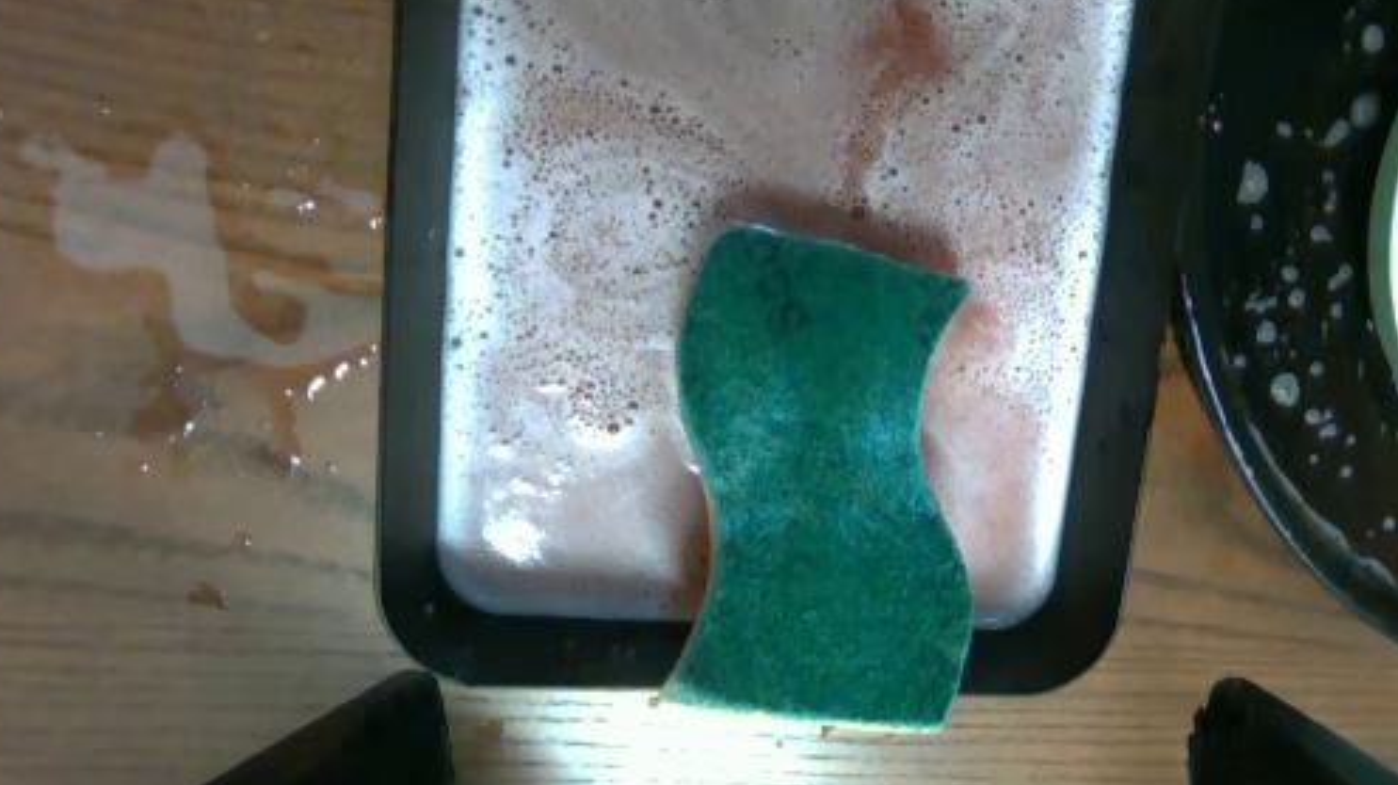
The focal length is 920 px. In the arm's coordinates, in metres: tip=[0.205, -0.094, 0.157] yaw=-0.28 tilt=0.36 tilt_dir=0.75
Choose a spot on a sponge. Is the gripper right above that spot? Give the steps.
Sponge: at (823, 470)
Where the gripper would land: (715, 453)
Offset right in the image: about 0.026 m
Offset up in the image: about -0.004 m
Image right, in the arm's axes = (cos(yaw), sin(yaw)) = (cos(-0.28), sin(-0.28)) = (0.961, -0.276)
Image up, in the arm's axes = (-sin(yaw), cos(yaw)) = (0.276, 0.961)
Move = offset right * image right + offset up * image up = 0.026 * (0.961, -0.276) + (-0.004) * (0.276, 0.961) = (0.024, -0.011) m
Goal = tip + move = (0.205, -0.094) + (0.024, -0.011) = (0.229, -0.105) m
Distance to move = sqrt(0.024^2 + (-0.011)^2) = 0.026 m
Lined up (within 0.02 m)? 0.026 >= 0.02, so no
